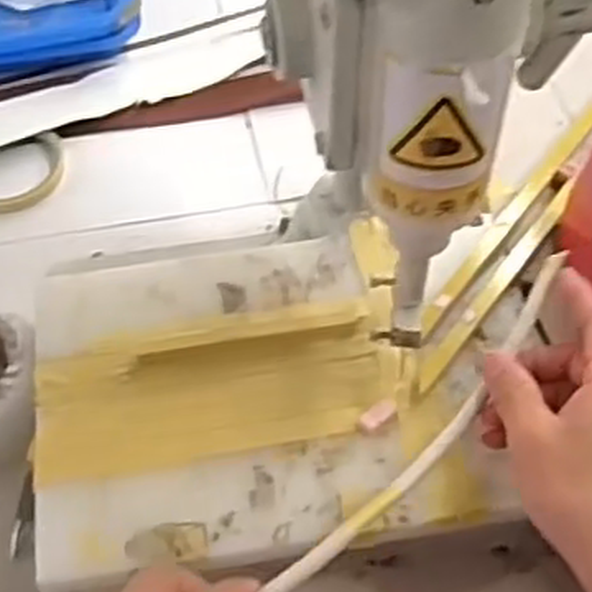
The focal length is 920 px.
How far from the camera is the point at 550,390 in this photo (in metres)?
0.497

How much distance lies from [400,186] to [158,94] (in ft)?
1.300

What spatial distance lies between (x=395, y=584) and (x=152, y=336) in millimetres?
199

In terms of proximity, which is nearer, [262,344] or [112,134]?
[262,344]

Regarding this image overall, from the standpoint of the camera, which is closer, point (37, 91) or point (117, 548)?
point (117, 548)

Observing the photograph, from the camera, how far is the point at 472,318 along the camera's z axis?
53.7 centimetres

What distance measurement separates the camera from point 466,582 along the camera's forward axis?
1.724ft

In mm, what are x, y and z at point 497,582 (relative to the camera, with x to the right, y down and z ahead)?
(113, 161, 526)

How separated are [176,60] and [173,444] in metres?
0.379

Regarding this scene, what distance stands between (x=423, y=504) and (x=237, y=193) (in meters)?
0.303

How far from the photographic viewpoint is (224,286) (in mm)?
571

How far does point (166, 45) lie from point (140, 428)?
15.56 inches

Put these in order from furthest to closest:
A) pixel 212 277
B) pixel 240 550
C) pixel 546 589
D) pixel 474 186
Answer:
pixel 212 277 → pixel 546 589 → pixel 240 550 → pixel 474 186

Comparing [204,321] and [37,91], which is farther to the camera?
[37,91]

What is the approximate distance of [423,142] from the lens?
377 millimetres

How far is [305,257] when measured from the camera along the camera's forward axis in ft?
1.923

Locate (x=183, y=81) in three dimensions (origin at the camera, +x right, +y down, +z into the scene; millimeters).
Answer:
(-93, -176, 751)

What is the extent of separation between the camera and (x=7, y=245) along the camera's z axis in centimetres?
67.5

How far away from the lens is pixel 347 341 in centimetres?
54.3

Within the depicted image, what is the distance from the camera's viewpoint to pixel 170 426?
20.32 inches

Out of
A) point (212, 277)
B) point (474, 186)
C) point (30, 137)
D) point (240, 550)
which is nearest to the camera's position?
point (474, 186)

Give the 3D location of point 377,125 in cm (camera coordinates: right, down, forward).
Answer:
(3.4, -7.1, 38.5)

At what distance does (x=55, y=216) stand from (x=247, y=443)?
279 millimetres
